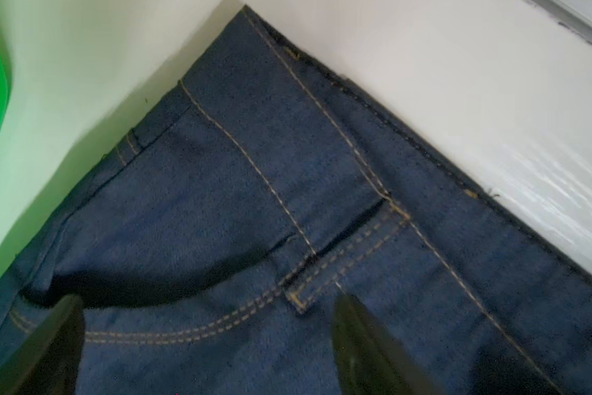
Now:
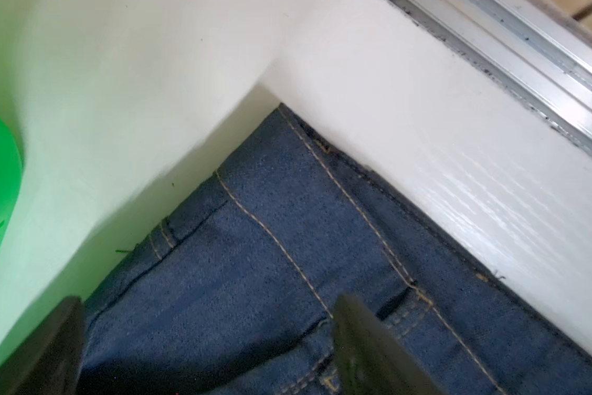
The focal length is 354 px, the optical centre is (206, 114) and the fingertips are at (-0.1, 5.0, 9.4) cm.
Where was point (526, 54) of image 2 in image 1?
out of view
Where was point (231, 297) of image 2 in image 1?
[201, 211]
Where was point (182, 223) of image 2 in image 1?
[146, 130]
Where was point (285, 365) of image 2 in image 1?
[250, 278]
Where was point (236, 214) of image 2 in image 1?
[200, 121]
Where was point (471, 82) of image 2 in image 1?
out of view
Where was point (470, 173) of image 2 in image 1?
[463, 78]
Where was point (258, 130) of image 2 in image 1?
[221, 34]
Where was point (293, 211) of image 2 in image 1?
[256, 116]
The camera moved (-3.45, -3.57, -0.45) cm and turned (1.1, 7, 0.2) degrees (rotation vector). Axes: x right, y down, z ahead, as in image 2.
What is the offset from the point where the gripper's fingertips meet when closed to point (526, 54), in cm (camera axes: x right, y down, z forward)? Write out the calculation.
Match in image 1: out of view, so can't triangulate
Depth by eye: about 19.3 cm
Right of the camera: about 17.5 cm
Down from the camera: about -3.1 cm
From the fingertips = (right, down, depth) - fingertips = (17.5, -3.1, 19.3) - (-0.1, 5.0, 9.4) = (17.6, -8.1, 9.9) cm
Would the fingertips close on that exact spot? no
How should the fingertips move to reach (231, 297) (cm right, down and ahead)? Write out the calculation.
Match in image 1: (201, 211)
Lens distortion: small
Corrected for the turn = (201, 211) rotated by (-1.1, -7, -0.2) degrees = (158, 219)
Disparity in y = 219 - 297 = -78 px
Pixels from centre = 219 - 114 = 105 px
Depth = (focal length * move down - pixels from centre * move ahead) / disparity = (354 * (-3.57) - 105 * (-0.45)) / (-78) = (-1263.78 - (-47.25)) / (-78) = -1216.53 / (-78) = 15.6 cm
Right of the camera: about 1.1 cm
Down from the camera: about 7.5 cm
From the fingertips = (right, down, depth) - fingertips = (1.1, 7.5, 15.6) - (-0.1, 5.0, 9.4) = (1.2, 2.5, 6.2) cm
Would the fingertips close on that exact spot? no
